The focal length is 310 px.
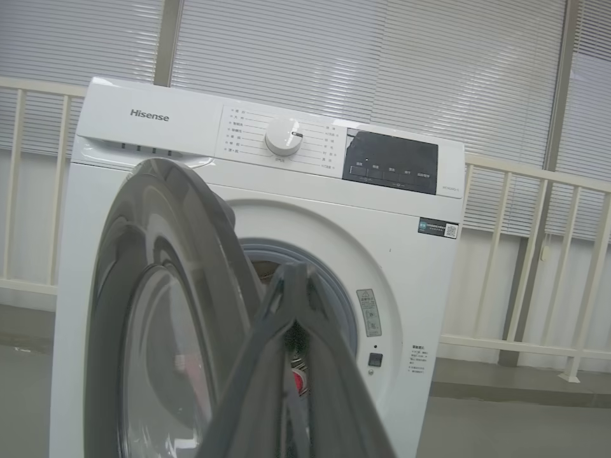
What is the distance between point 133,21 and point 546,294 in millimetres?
2111

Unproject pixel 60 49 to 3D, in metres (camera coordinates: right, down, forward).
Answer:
(-0.975, -0.721, 1.194)

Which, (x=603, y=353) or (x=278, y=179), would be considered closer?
(x=278, y=179)

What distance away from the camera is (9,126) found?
1136 mm

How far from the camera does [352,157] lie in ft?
1.479

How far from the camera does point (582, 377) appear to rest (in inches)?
53.88

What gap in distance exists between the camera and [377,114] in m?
1.353

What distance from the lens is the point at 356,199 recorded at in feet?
1.463

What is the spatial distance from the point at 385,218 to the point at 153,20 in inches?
52.66

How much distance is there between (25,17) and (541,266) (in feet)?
7.932

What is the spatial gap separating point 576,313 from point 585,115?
919mm

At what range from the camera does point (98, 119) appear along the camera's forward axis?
1.343ft

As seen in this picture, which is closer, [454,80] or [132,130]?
[132,130]

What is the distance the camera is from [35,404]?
0.756 m

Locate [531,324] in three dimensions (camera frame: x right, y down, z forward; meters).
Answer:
(1.028, 0.433, 1.396)

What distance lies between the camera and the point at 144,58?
1.229 metres

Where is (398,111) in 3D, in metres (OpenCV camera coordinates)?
(0.399, -0.505, 1.365)

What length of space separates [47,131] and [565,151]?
7.271 ft

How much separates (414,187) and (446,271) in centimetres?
13.3

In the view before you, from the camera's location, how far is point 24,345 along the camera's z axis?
3.176 feet
